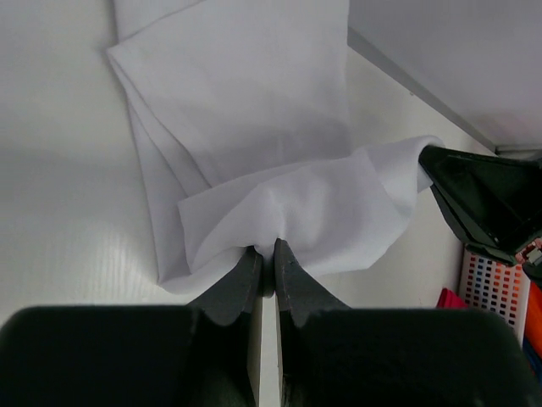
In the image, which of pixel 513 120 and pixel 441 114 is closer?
pixel 441 114

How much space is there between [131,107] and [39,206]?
3.05 inches

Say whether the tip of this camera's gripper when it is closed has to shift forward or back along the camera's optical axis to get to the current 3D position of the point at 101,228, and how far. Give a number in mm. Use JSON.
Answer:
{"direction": "forward", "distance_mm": 50}

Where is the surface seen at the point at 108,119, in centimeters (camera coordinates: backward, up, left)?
(-19.8, 5.4, 9.4)

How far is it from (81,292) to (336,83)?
0.278m

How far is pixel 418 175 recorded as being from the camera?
233 millimetres

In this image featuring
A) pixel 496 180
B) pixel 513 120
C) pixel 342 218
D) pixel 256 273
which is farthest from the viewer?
pixel 513 120

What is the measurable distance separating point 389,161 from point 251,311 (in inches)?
6.88

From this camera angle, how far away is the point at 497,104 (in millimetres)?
500

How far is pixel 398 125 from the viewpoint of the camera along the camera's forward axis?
0.405 metres

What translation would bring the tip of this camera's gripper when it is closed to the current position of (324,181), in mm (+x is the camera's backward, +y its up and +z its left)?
(-27, 32, -33)

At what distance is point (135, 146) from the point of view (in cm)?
20.9

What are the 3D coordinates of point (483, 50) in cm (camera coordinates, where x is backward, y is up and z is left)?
(-36.5, 18.2, -24.8)

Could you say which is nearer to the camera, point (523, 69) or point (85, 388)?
point (85, 388)

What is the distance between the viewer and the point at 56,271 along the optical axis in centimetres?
18.6

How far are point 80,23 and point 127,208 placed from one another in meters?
0.109

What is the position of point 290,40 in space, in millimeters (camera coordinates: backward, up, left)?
(-279, 145, -22)

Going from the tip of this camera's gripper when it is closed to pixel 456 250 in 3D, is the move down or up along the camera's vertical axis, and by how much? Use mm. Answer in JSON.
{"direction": "down", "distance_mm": 51}

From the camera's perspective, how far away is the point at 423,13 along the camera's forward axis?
317 millimetres

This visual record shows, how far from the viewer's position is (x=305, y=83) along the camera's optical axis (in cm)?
29.6

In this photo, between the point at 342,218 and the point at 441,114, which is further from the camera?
the point at 441,114

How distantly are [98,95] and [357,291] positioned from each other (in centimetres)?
31.3

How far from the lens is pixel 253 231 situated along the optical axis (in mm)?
131

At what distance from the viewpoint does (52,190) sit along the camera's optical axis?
183 millimetres

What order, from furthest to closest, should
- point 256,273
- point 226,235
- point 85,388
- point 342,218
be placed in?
1. point 342,218
2. point 226,235
3. point 256,273
4. point 85,388

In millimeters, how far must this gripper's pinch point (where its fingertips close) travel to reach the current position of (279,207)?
20

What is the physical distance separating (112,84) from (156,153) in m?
0.048
